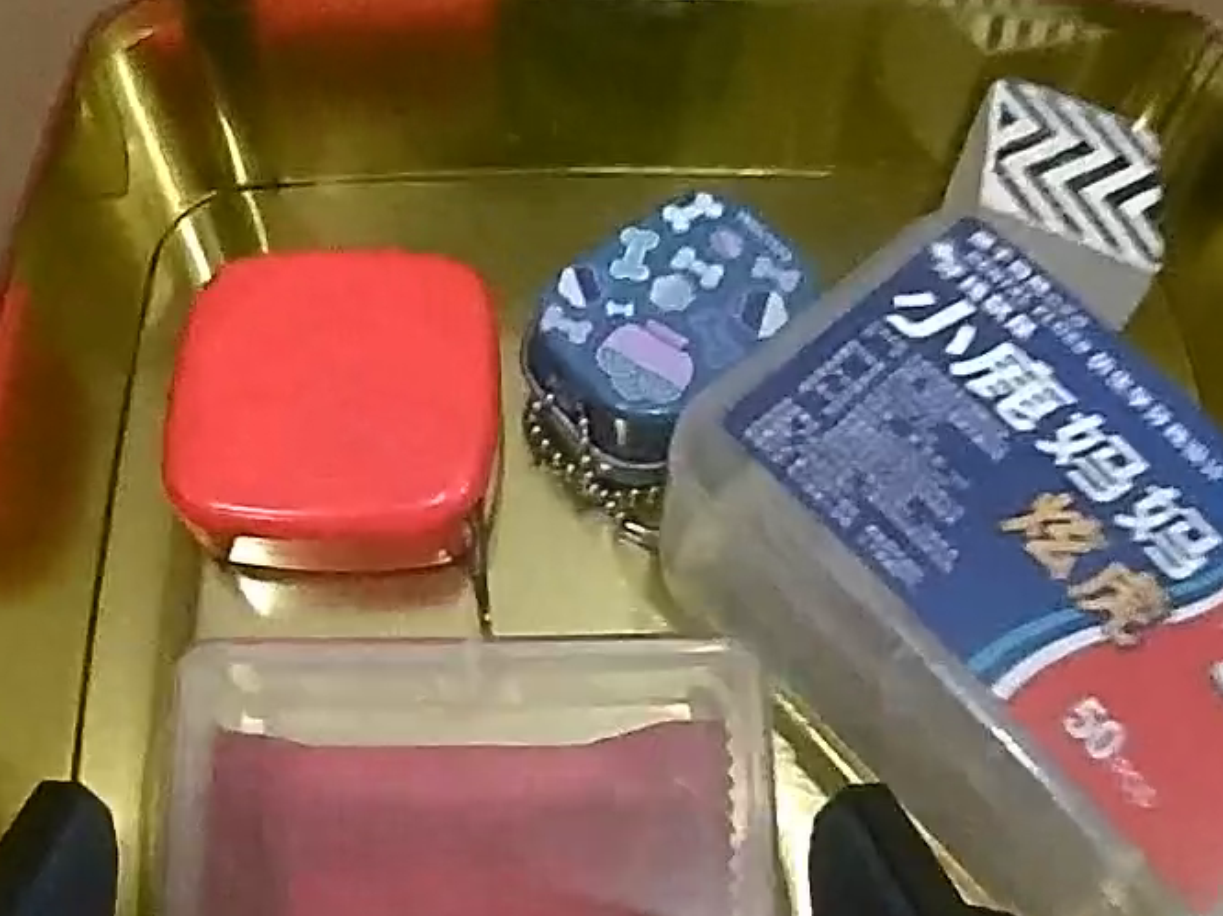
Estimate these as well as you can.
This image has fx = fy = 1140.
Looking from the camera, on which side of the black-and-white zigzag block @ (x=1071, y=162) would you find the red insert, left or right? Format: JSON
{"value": "left"}
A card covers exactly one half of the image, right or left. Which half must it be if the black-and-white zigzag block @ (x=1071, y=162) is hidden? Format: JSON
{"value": "right"}
